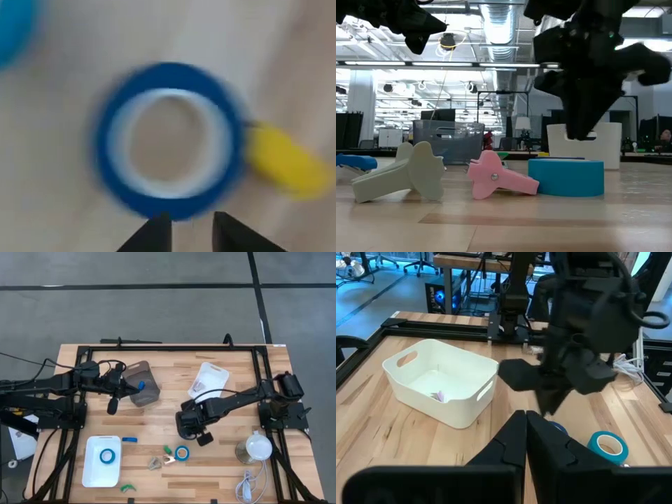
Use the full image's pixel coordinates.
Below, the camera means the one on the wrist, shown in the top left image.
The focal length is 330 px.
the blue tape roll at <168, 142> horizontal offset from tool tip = Left: 7 mm.
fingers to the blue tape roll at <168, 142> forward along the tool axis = 52 mm.
